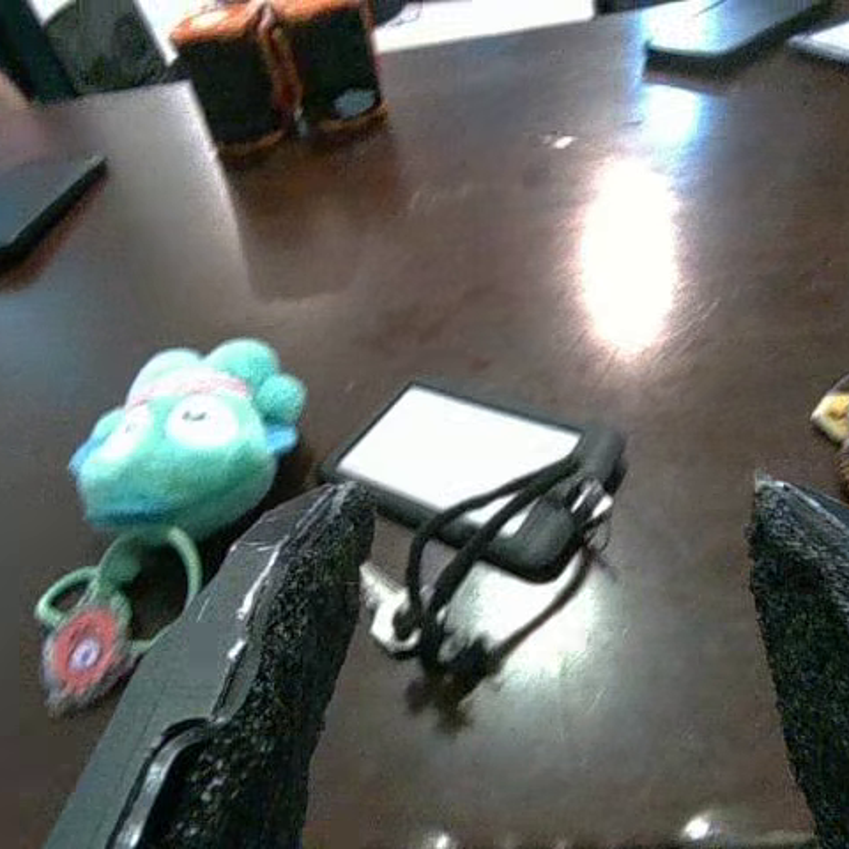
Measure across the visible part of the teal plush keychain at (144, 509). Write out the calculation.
Real size ≈ 13.4 cm
Edges: (43, 653), (262, 344)
Apparent size = sqrt((262 - 43)^2 + (653 - 344)^2) = 379 px
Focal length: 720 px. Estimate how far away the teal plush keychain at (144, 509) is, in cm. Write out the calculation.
Distance from the camera = focal length * real size / apparent size = 720 * 13.4 / 379 = 25.5 cm
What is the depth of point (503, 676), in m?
0.207
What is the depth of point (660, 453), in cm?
26.0
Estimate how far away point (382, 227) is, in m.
0.433
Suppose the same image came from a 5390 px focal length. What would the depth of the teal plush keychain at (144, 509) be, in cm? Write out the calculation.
Distance from the camera = focal length * real size / apparent size = 5390 * 13.4 / 379 = 190.6 cm
